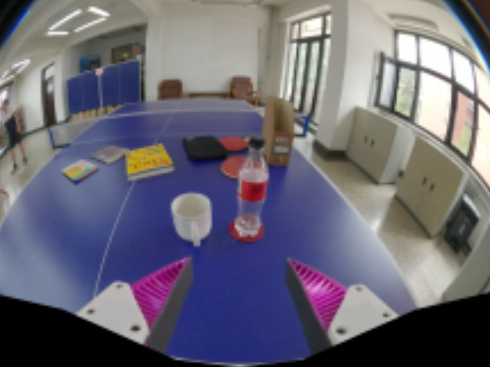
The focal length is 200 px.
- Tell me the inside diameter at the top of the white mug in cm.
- 8 cm
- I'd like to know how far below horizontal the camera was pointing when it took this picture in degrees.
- 32°
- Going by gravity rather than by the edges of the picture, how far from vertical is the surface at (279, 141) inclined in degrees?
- 2°
